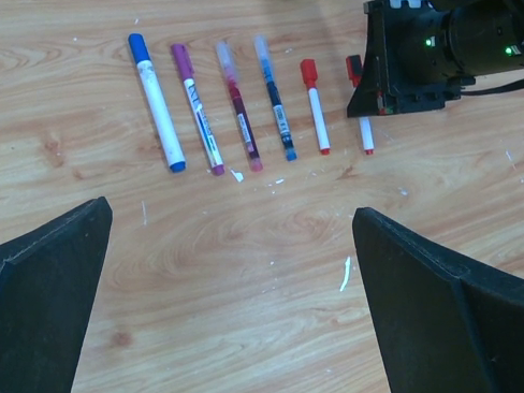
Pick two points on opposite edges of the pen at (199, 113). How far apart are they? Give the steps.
Physical size: about 14.0 cm
Opposite edges: (177, 44), (219, 175)
Apparent size = sqrt((219 - 177)^2 + (175 - 44)^2) = 138 px
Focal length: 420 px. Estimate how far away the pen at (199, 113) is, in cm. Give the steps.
Distance from the camera = focal length * physical size / apparent size = 420 * 14.0 / 138 = 42.6 cm
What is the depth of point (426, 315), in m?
0.09
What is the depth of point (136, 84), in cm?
40.8
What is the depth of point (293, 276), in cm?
38.2
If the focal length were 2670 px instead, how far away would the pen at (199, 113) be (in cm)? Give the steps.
Distance from the camera = focal length * physical size / apparent size = 2670 * 14.0 / 138 = 270.9 cm
